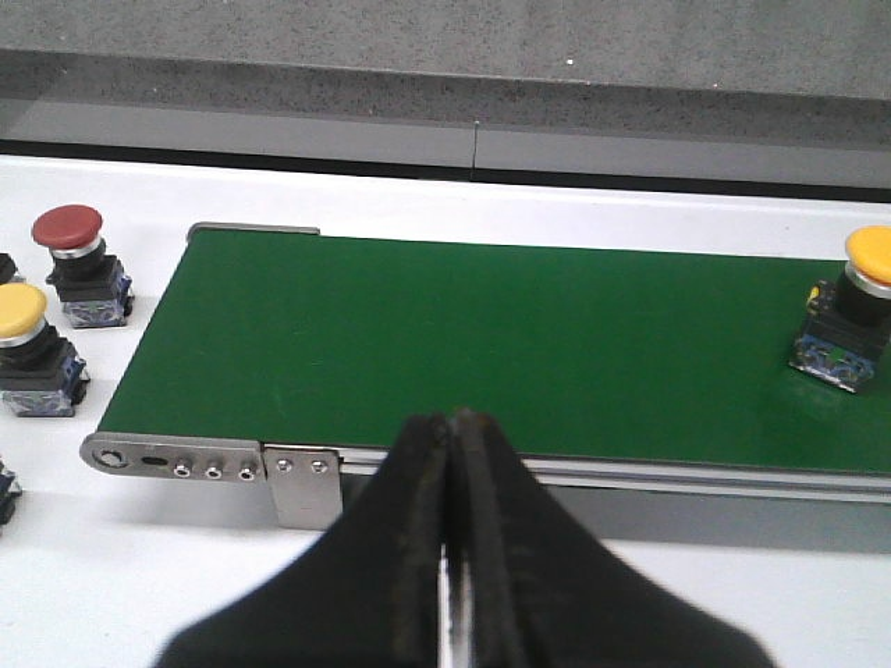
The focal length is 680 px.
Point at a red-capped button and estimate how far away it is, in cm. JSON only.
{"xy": [66, 228], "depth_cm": 39.5}
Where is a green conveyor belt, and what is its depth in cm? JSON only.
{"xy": [286, 337], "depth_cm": 33.9}
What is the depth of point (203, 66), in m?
0.505
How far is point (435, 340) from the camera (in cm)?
34.4
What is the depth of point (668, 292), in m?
0.376
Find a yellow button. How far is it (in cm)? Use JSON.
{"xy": [22, 302], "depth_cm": 34.9}
